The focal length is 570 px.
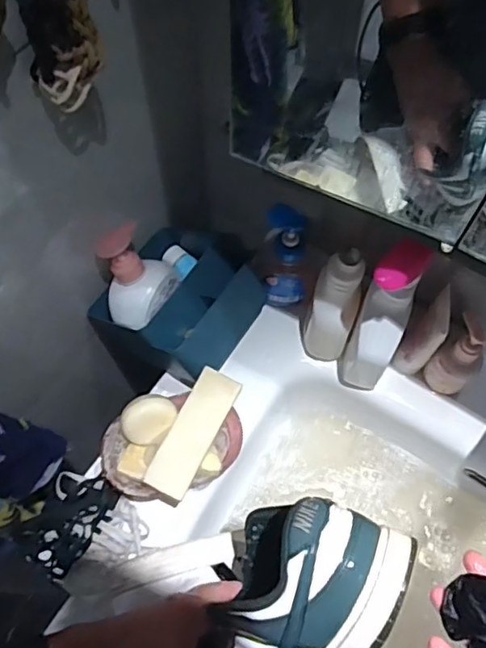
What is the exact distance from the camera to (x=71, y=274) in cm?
65.0

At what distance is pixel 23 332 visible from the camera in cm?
62.9

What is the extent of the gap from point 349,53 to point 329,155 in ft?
4.76

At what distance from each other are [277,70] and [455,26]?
0.27 metres

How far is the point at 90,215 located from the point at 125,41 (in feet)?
0.61

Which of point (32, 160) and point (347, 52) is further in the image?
point (347, 52)

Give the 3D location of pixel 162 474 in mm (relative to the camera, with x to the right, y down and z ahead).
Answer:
(-83, 157, 597)

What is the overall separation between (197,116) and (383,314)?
0.32m

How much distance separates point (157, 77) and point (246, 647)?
52.9cm

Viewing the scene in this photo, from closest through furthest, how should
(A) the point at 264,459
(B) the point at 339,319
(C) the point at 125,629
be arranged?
(C) the point at 125,629 < (B) the point at 339,319 < (A) the point at 264,459

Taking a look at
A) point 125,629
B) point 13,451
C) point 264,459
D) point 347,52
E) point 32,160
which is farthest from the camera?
point 347,52

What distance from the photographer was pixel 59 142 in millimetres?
506

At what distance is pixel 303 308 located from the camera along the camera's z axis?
0.75 meters

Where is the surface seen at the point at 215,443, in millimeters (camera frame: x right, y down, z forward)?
(-31, 133, 638)

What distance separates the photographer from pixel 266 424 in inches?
29.06

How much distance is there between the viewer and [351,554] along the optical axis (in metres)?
0.39

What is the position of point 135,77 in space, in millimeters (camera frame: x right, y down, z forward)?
(-106, -243, 550)

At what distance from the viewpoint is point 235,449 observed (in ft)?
2.12

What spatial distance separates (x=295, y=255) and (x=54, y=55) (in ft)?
1.17

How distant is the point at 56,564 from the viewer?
0.62m

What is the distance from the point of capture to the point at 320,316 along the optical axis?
26.39 inches

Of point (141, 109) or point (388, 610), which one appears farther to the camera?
point (141, 109)
